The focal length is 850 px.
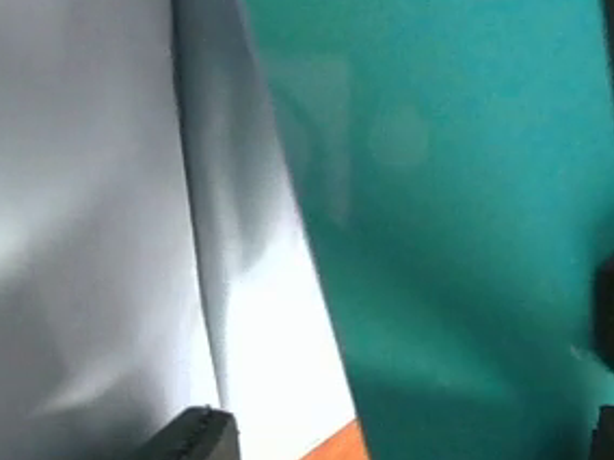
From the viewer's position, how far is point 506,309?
8.8cm

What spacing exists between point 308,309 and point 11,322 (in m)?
0.057

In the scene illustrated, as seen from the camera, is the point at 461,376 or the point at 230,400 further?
the point at 230,400

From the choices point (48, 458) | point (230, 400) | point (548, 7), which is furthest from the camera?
point (230, 400)

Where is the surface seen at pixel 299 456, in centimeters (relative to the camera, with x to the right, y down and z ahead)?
(-0.1, 4.2, 16.3)

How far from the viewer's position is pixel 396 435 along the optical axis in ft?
0.303

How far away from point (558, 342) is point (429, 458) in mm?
19

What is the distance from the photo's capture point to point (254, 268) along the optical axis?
4.80 inches

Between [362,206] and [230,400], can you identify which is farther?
[230,400]

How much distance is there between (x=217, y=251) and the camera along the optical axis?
0.376ft

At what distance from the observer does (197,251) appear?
112 mm

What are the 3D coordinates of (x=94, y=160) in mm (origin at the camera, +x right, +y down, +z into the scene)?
(-22, -7, 92)

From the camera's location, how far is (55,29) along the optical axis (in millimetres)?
84

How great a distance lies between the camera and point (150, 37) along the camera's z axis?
9.4 cm

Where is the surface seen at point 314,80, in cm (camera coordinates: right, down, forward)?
(0.1, -1.3, 7.4)

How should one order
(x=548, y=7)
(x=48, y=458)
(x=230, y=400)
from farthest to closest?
(x=230, y=400) → (x=48, y=458) → (x=548, y=7)

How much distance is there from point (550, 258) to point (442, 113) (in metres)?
0.021

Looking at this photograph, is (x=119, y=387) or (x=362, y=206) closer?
(x=362, y=206)

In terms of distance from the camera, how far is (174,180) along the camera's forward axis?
0.340ft

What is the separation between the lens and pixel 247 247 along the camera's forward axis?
0.119 metres

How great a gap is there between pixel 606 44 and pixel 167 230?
2.21 inches

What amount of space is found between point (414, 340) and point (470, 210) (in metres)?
0.015
